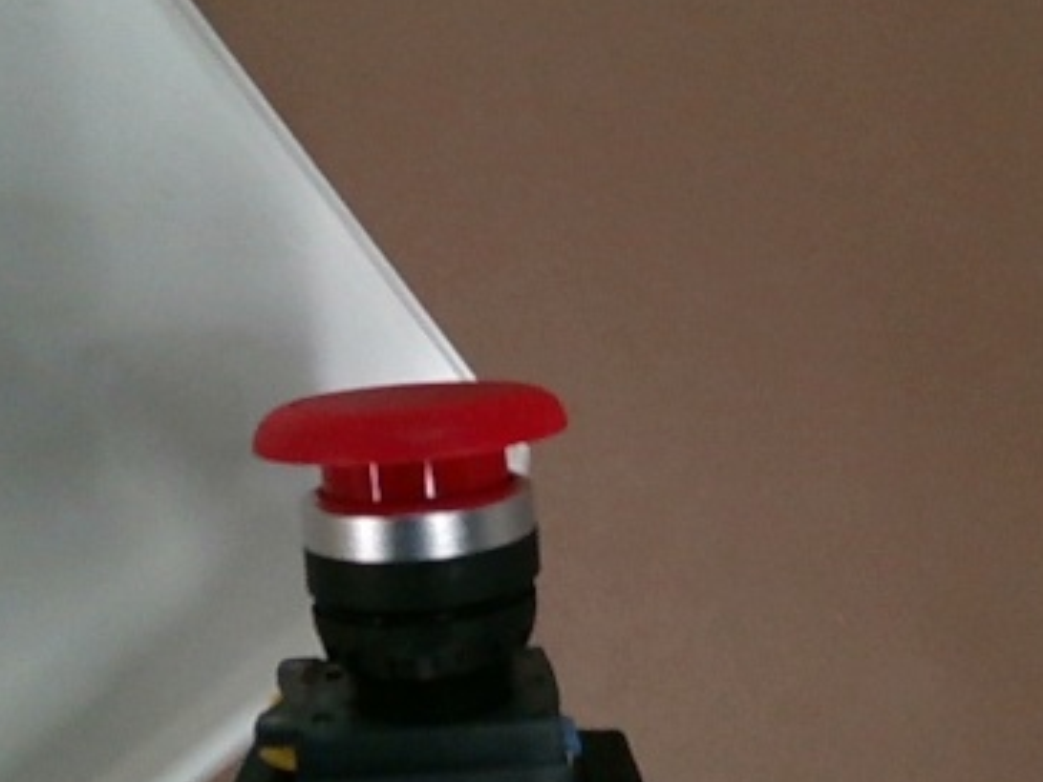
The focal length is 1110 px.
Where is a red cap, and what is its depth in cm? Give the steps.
Position in the image: (405, 428)
Opposite edges: (268, 460), (537, 439)
Apparent size = √((537 - 268)² + (460 - 439)²) = 270 px
Physical size ≈ 3.3 cm
Distance = focal length · physical size / apparent size = 1110 · 3.3 / 270 = 13.6 cm
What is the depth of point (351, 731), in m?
0.13
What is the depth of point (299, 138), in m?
0.41
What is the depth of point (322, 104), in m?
0.41
